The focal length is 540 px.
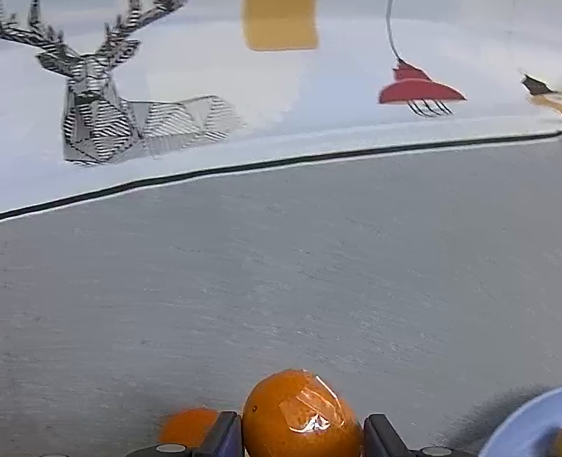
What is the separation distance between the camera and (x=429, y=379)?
10.89 inches

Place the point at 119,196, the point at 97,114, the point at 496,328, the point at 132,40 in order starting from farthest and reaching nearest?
the point at 132,40
the point at 97,114
the point at 119,196
the point at 496,328

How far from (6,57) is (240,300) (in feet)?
0.898

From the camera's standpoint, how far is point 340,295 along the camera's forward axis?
303 mm

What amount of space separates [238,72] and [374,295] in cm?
20.9

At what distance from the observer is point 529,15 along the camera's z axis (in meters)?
0.479

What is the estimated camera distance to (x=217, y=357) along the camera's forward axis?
0.270m

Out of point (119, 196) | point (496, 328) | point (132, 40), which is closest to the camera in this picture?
point (496, 328)

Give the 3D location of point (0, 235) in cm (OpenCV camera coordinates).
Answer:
(-16.9, 0.0, 29.5)

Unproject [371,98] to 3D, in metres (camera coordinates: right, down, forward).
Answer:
(0.071, -0.104, 0.415)

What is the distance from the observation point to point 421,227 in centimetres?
34.1

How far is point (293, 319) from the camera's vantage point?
0.289 metres

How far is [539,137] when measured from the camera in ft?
1.368

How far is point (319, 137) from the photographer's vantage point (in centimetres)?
37.8

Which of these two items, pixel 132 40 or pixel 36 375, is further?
pixel 132 40

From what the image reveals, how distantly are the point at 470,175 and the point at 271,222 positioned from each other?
0.513ft

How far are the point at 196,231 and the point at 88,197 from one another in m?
0.074

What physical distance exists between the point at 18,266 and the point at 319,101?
9.65 inches

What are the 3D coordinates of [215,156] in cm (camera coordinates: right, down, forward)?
(-4.3, -4.8, 35.4)

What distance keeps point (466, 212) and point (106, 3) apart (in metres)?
0.311

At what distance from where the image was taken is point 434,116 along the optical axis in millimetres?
411

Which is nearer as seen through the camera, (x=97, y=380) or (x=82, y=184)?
(x=97, y=380)

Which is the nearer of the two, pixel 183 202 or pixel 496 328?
pixel 496 328
